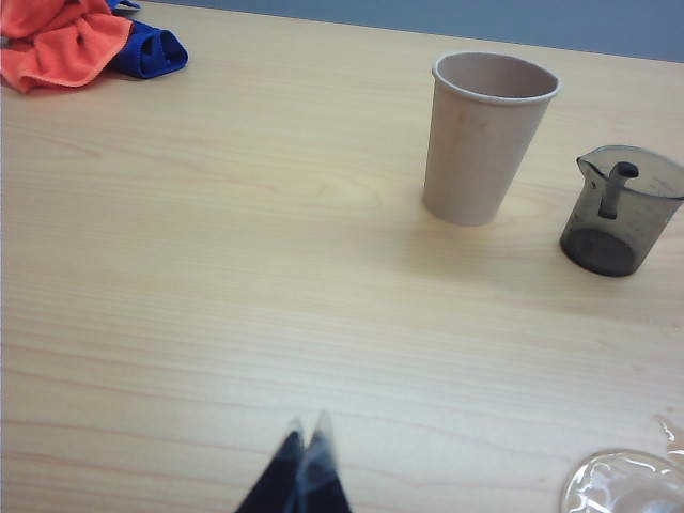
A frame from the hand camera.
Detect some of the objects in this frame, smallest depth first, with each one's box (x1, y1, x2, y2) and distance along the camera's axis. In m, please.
clear plastic lid: [560, 417, 684, 513]; 0.204 m
transparent gray measuring cup: [560, 145, 684, 276]; 0.264 m
paper cup: [423, 52, 561, 226]; 0.267 m
orange cloth: [0, 0, 131, 93]; 0.443 m
blue cloth: [109, 20, 188, 78]; 0.463 m

